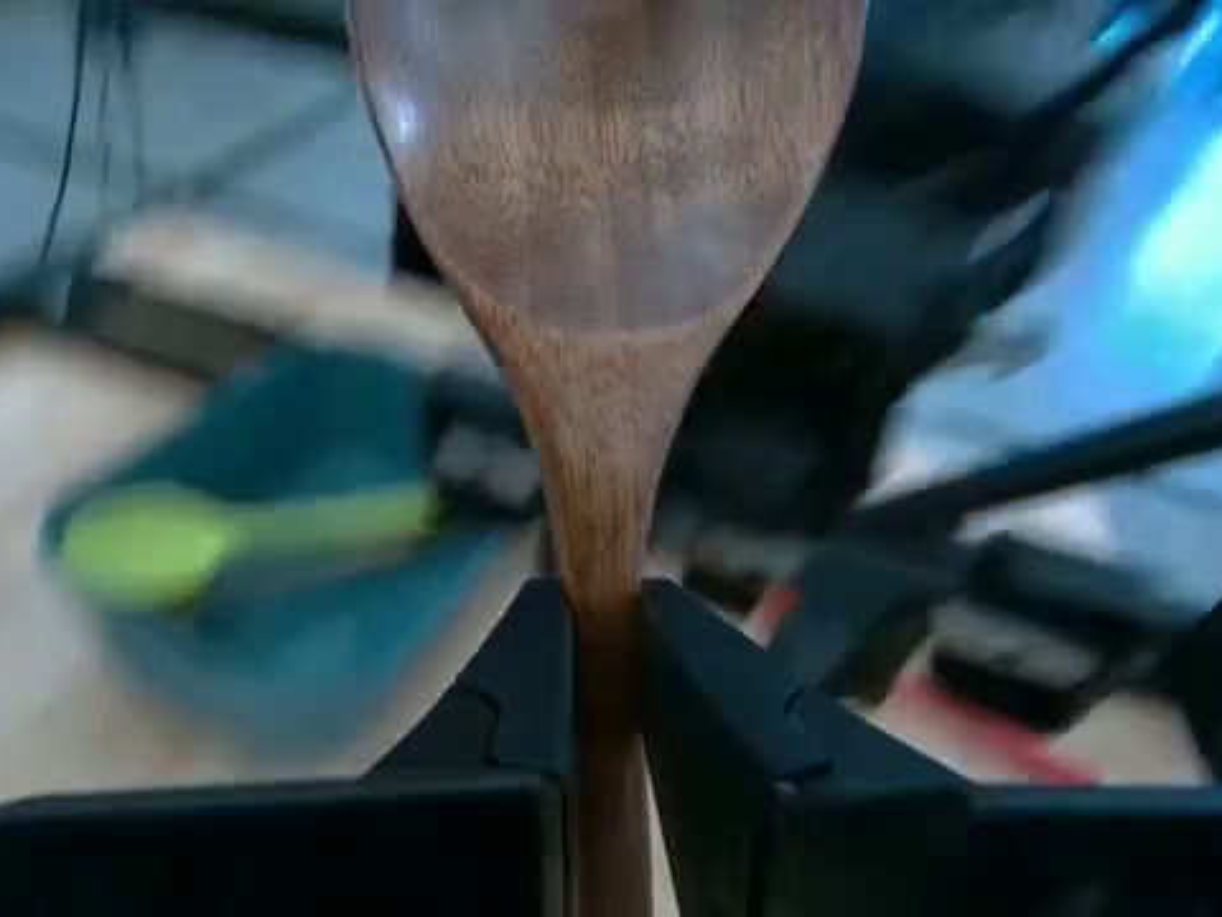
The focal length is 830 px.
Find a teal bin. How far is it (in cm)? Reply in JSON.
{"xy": [291, 650], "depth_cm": 37.2}
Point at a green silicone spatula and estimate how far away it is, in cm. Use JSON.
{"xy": [154, 538], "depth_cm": 33.5}
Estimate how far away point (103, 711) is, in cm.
33.9
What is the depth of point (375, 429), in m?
0.47
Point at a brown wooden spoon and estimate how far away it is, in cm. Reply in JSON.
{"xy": [607, 128], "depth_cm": 9.7}
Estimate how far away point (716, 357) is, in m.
0.20
